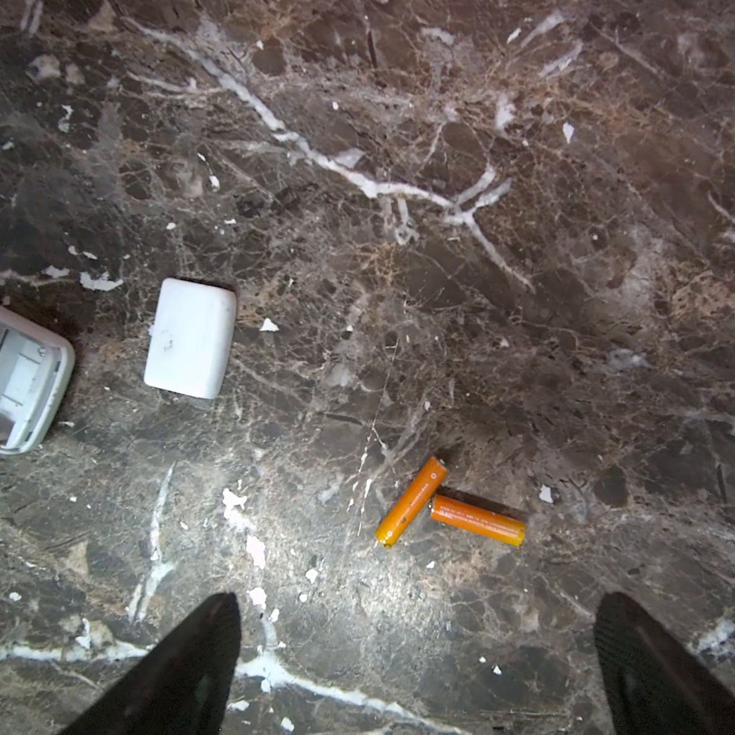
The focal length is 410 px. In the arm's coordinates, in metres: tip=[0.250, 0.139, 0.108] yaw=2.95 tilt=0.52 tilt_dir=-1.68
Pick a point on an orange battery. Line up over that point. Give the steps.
Orange battery: pixel (457, 514)
Where the gripper would land: (419, 514)
Error right in the image ≈ 0.017 m
Error up in the image ≈ 0.000 m
Image right, in the arm's axes = (cos(yaw), sin(yaw)) = (cos(2.95), sin(2.95)) = (-0.982, 0.190)
Image up, in the arm's axes = (-sin(yaw), cos(yaw)) = (-0.190, -0.982)
Move = error right × image right + error up × image up = 0.017 × (-0.982, 0.190) + 0.000 × (-0.190, -0.982) = (-0.017, 0.003) m
Goal = tip + move = (0.250, 0.139) + (-0.017, 0.003) = (0.233, 0.142) m
Distance to move = √((-0.017)² + 0.003²) = 0.017 m
Already lined up (within 0.02 m)? 0.017 < 0.02, so yes
